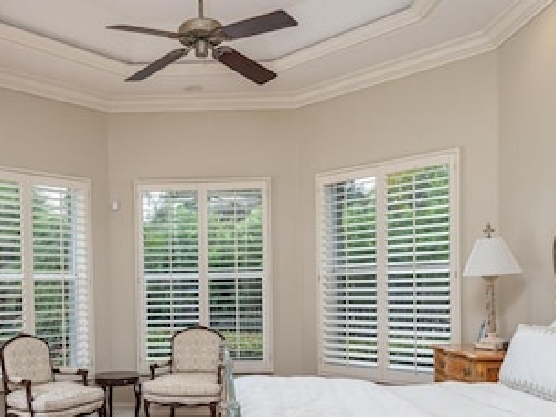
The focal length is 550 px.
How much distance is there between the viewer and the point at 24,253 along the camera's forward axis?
4757 millimetres

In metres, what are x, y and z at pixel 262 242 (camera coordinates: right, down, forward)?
(-0.18, 0.36, 5.59)

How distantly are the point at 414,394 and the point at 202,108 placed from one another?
12.0 ft

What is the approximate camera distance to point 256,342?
5465 millimetres

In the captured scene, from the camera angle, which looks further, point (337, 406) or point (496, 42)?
point (496, 42)

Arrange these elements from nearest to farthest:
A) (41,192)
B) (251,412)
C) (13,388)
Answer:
1. (251,412)
2. (13,388)
3. (41,192)

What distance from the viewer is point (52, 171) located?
200 inches

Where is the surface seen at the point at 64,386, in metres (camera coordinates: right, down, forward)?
(-1.83, 1.53, 4.37)

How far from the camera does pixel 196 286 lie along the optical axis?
5512 millimetres

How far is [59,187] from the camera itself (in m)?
5.11

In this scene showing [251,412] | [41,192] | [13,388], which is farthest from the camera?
[41,192]

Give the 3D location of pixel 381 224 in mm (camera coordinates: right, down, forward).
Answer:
(895, 174, 5205)

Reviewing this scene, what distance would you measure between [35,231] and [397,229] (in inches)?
130

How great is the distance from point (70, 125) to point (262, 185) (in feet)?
6.46

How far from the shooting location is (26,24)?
4365 millimetres

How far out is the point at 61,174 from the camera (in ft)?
16.8

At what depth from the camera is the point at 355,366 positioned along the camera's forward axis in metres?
5.11

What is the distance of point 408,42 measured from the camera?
4880 millimetres

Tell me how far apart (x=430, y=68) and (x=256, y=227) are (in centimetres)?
205

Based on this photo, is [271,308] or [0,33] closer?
[0,33]

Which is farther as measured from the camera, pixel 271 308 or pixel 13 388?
pixel 271 308

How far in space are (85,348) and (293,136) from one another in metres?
2.96

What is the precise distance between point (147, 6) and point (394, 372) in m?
3.69
